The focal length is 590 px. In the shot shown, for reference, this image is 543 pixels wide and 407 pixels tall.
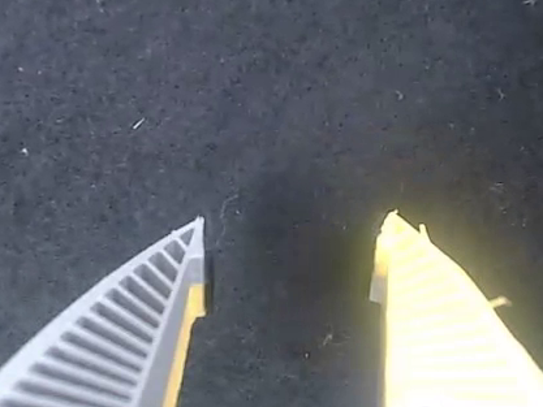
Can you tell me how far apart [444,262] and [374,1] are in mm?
57

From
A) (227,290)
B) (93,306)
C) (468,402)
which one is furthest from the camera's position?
(227,290)

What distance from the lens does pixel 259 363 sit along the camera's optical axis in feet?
0.53

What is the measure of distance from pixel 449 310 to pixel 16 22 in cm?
10.3

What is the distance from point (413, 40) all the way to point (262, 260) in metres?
0.06

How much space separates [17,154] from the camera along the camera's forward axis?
134mm

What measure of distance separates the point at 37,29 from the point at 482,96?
3.93 inches

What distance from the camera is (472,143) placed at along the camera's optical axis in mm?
140

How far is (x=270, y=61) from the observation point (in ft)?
0.42

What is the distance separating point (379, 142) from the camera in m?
0.14

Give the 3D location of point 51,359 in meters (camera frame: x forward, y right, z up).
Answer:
(0.090, -0.032, -0.023)

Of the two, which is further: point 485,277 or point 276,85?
point 485,277

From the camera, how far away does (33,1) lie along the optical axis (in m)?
0.12

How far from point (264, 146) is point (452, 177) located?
0.05 meters

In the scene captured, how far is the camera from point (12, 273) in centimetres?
14.7

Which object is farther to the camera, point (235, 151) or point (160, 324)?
point (235, 151)

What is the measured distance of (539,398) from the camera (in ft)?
0.27

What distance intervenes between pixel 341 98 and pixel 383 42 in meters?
0.01

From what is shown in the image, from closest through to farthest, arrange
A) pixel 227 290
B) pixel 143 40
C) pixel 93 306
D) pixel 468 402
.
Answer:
pixel 468 402 < pixel 93 306 < pixel 143 40 < pixel 227 290

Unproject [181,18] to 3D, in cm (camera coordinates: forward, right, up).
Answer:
(12.4, -1.9, 3.9)

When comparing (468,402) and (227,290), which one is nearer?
(468,402)

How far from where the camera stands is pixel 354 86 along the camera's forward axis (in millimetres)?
132

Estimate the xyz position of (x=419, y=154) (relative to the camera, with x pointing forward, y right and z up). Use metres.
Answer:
(0.140, 0.035, 0.012)
